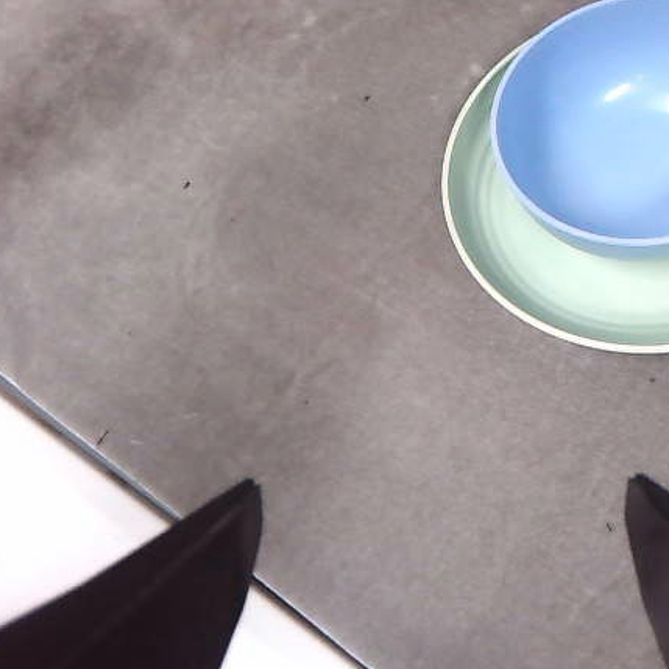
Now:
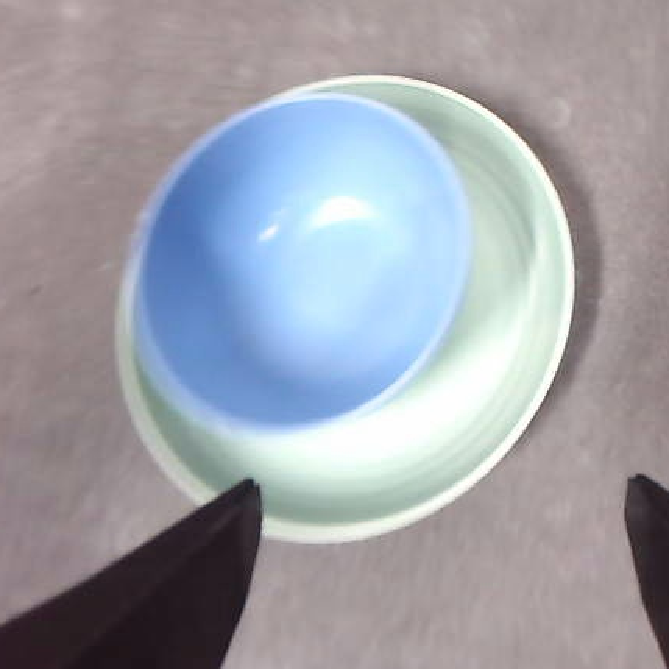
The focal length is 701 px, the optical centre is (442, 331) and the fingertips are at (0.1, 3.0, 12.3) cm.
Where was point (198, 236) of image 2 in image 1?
[544, 85]
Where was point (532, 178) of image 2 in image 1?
out of view
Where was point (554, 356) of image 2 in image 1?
out of view
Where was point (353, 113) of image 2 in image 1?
out of view
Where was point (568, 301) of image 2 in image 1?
out of view
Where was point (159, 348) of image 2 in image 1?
[497, 151]
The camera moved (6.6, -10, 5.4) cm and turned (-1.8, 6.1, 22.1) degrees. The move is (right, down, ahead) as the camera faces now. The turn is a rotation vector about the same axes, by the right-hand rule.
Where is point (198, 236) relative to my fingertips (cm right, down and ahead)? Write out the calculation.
Match in image 1: (544, 85)
Lens distortion: small
Without the rotation = (544, 85) rotated by (1.8, -6.1, -22.1) degrees = (366, 55)
Disparity in y = 55 - 236 = -181 px
Pixels from centre = 55 - 331 = -276 px
Depth = (focal length × move down - pixels from centre × move ahead) / disparity = (701 × (-10) - (-276) × 5.4) / (-181) = (-7010 - (-1490.4)) / (-181) = -5519.6 / (-181) = 30.5 cm
Right of the camera = (x - centre x) × depth / focal length = (198 - 442) × 30.5 / 701 = -10.6 cm
Down from the camera = (y - centre y) × depth / focal length = (236 - 331) × 30.5 / 701 = -4.1 cm
From the fingertips = (right, down, depth) - fingertips = (-10.6, -4.1, 30.5) - (0.1, 3.0, 12.3) = (-10.7, -7.1, 18.2) cm
Between the fingers? no
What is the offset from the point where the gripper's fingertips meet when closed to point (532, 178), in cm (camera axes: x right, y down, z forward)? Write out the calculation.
Match in image 1: out of view, so can't triangulate
Depth by eye ≈ 29.9 cm
Right of the camera = (x - centre x) × depth / focal length = (532 - 442) × 29.9 / 701 = 3.8 cm
Down from the camera = (y - centre y) × depth / focal length = (178 - 331) × 29.9 / 701 = -6.5 cm
From the fingertips = (right, down, depth) - fingertips = (3.8, -6.5, 29.9) - (0.1, 3.0, 12.3) = (3.7, -9.5, 17.6) cm
Between the fingers? no
